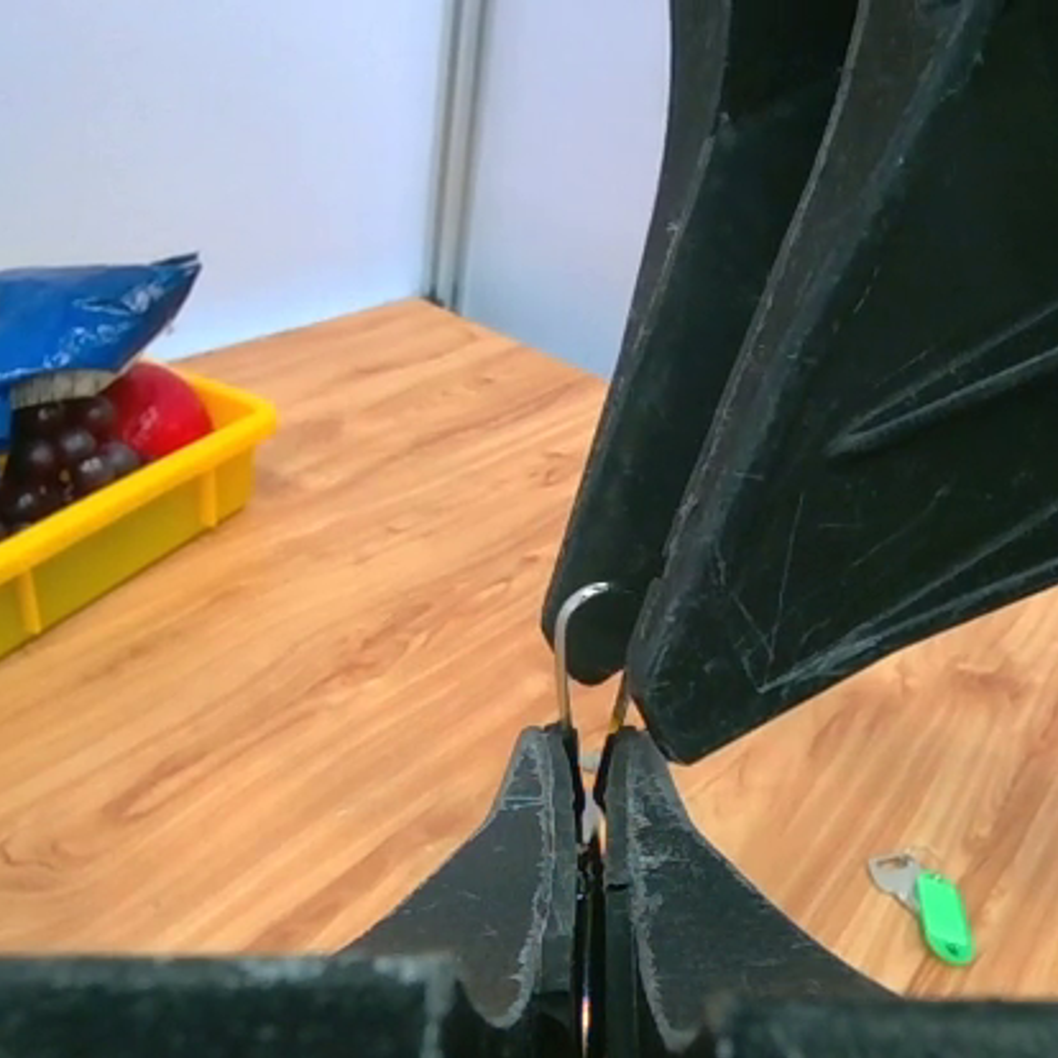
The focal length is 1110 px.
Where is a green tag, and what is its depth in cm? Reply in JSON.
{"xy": [946, 934], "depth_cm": 46.5}
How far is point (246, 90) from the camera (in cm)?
77.7
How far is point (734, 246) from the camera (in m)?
0.137
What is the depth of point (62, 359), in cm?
51.6
